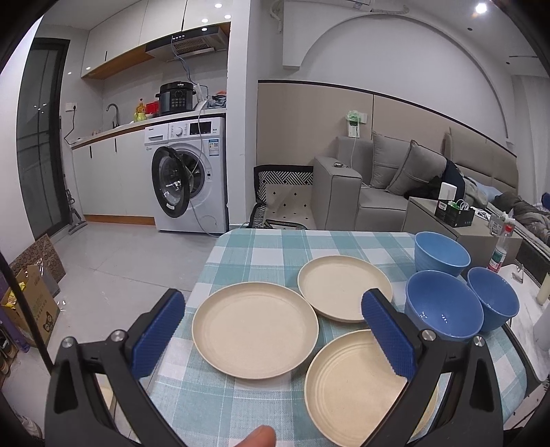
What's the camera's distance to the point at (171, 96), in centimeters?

Approx. 116.3 cm

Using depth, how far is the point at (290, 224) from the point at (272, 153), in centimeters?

Approx. 65.9 cm

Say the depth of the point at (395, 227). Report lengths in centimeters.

Approx. 116.3 cm

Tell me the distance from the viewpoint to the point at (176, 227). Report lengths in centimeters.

Approx. 151.3 cm

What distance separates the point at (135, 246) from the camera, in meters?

Approx. 1.338 m

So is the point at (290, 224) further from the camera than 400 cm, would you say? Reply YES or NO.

NO

